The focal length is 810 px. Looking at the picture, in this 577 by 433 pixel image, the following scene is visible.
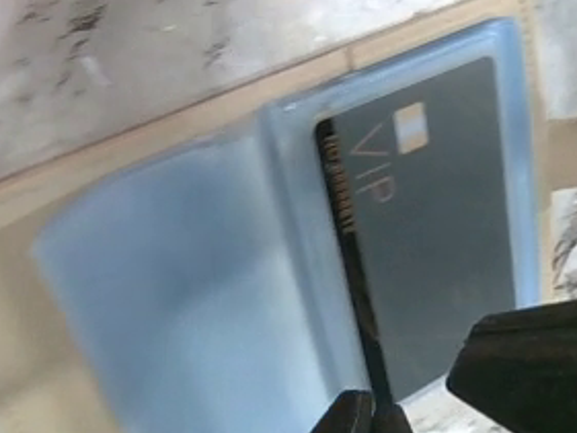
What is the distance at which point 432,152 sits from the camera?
20.4 cm

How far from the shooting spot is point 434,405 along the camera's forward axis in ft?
0.80

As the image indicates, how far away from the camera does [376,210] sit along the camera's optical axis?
20.1cm

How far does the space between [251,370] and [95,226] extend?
55 millimetres

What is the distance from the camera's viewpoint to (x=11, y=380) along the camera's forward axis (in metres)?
0.17

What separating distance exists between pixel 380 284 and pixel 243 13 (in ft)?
0.25

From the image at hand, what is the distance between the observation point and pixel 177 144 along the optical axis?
0.18 meters

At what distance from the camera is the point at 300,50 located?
0.616ft

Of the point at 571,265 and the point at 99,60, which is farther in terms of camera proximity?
the point at 571,265

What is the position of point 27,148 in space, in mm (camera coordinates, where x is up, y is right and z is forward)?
(12, -49, 164)

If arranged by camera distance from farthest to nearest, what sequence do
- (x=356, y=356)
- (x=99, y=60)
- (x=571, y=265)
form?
(x=571, y=265), (x=356, y=356), (x=99, y=60)

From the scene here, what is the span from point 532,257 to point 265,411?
0.09 metres

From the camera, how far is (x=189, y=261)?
183mm

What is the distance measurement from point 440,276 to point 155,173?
0.09m

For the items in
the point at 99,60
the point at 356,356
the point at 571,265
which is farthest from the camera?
the point at 571,265

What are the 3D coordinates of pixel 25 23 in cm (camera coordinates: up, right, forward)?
(3.4, -4.7, 15.8)

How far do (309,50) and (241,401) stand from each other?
8.6 centimetres

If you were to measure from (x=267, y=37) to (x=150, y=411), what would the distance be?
8.9 centimetres

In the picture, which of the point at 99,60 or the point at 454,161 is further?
the point at 454,161

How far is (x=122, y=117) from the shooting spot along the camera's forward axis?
0.17 metres

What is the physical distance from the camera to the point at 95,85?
0.549 feet

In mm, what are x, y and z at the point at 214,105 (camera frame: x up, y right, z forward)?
(23, -15, 179)

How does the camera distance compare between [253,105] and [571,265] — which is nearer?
[253,105]
